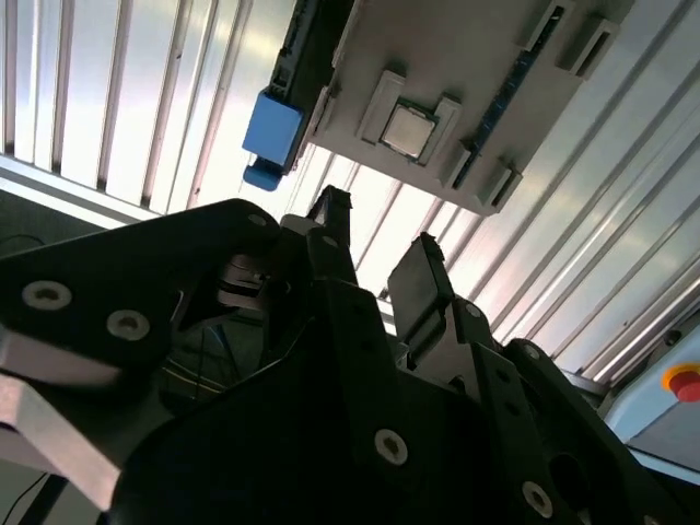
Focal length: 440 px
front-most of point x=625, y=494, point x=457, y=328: Point x=625, y=494.
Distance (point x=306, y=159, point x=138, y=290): 301 mm.
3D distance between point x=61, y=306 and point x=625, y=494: 108 mm.
